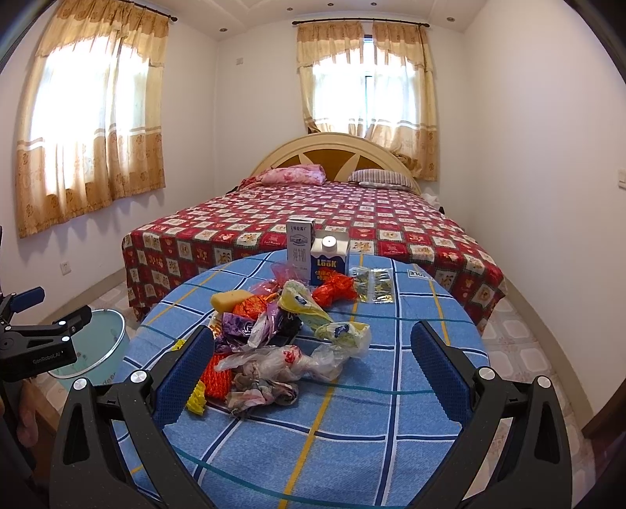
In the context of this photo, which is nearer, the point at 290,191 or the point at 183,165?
the point at 290,191

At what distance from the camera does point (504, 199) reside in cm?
150.5

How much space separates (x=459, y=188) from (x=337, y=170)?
1.400 meters

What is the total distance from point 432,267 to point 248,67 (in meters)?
3.123

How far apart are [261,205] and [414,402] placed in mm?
1283

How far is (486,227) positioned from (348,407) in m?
2.349

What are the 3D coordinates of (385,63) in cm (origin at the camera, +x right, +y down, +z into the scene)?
(83.4, -213.7, 193.9)

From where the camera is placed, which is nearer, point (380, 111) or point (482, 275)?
point (482, 275)

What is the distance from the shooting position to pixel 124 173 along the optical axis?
1459 mm

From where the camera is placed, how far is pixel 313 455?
171 mm

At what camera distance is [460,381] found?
0.201ft

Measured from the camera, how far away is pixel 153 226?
3.303 ft

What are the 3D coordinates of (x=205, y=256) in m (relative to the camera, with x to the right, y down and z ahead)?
(-0.401, -0.001, 0.871)

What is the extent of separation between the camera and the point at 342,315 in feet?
1.321

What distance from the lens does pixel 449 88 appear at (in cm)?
186.3

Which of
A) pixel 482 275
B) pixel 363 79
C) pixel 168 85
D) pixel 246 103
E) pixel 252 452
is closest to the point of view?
pixel 252 452

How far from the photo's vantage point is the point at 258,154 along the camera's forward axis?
268.5 centimetres
